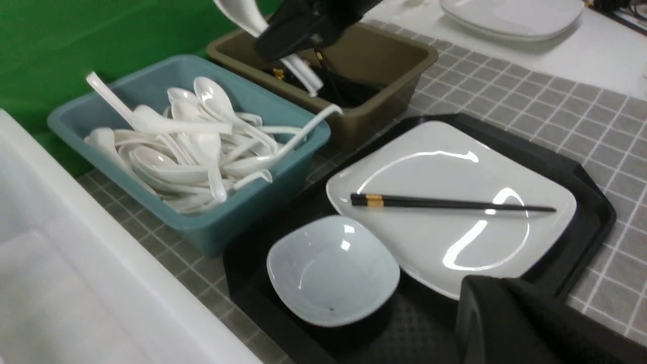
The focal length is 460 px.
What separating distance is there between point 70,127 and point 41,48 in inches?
3.88

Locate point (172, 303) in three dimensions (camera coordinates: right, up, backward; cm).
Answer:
(-10.5, -7.9, -31.5)

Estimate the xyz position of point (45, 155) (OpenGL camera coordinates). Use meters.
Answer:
(-0.265, 0.031, -0.434)

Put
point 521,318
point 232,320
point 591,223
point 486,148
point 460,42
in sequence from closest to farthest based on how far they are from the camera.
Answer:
point 521,318, point 232,320, point 591,223, point 486,148, point 460,42

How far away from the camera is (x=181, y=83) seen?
698mm

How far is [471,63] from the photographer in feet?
2.701

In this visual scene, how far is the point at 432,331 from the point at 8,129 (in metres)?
0.472

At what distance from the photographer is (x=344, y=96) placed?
735 millimetres

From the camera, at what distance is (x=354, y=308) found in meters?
0.455

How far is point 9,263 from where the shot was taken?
1.721 ft

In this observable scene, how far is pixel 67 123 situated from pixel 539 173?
612 millimetres

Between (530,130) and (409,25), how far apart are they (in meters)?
0.392

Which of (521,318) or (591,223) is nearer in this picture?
(521,318)

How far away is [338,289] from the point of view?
481mm

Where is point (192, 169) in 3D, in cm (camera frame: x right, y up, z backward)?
(-15.7, 2.2, -54.0)

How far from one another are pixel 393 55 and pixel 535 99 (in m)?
0.239

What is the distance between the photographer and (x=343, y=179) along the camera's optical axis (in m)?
0.592

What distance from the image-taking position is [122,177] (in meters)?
0.503

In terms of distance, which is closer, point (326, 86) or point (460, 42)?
point (326, 86)

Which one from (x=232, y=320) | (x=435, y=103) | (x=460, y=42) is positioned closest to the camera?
(x=232, y=320)

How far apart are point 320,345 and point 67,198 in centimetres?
26.0

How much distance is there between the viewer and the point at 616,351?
0.081 meters

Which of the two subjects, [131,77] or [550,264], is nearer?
[550,264]
